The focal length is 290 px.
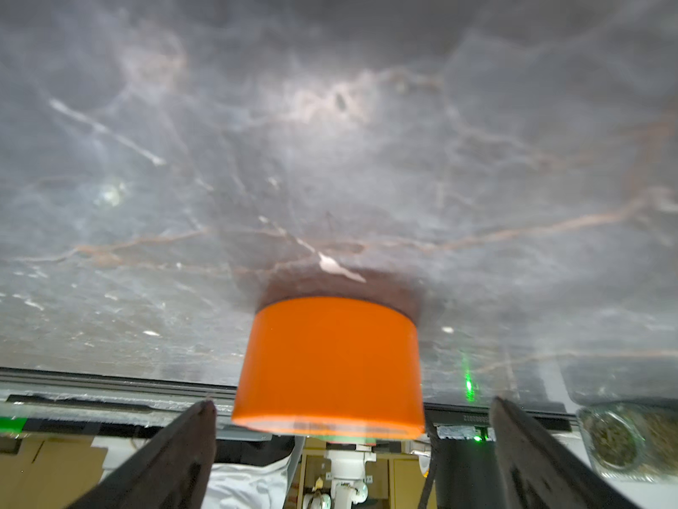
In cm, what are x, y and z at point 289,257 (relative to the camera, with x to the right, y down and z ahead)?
(-1.2, 0.1, 7.3)

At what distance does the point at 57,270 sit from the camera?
89mm

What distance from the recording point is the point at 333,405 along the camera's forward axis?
0.073 m

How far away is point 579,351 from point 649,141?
11.0 cm

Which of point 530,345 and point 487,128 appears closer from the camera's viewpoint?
point 487,128

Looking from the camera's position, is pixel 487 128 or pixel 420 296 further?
pixel 420 296

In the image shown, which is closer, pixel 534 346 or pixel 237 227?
pixel 237 227

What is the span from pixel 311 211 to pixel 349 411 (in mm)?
48

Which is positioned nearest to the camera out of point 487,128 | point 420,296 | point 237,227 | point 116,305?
point 487,128

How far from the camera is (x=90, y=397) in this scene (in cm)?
27.8

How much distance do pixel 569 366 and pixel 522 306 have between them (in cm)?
8.2

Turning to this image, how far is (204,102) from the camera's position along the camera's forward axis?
4.2cm

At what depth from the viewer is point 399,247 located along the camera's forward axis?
67mm

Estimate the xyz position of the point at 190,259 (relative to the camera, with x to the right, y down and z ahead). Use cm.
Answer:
(-3.9, 0.1, 7.8)

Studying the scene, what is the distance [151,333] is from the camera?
13.2 cm

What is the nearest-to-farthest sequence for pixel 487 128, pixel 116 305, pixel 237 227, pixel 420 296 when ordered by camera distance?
pixel 487 128
pixel 237 227
pixel 420 296
pixel 116 305

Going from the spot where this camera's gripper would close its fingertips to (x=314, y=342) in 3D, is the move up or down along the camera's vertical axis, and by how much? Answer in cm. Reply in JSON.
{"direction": "up", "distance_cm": 2.7}

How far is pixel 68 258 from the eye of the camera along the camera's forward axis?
0.082 m

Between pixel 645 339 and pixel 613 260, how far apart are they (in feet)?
0.223

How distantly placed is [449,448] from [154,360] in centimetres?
25.0

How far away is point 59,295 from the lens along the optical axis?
104mm

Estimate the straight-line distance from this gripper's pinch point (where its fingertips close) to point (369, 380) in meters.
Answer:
0.025

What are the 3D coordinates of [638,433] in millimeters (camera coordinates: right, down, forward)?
(202, 112, 180)

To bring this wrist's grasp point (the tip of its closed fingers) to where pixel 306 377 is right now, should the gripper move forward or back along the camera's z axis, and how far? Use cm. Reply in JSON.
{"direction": "back", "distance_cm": 1.8}

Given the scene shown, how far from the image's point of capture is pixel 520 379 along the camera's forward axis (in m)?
0.160

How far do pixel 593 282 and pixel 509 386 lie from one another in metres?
0.134

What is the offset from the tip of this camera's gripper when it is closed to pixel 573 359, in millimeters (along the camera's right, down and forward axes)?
(103, -5, 30)
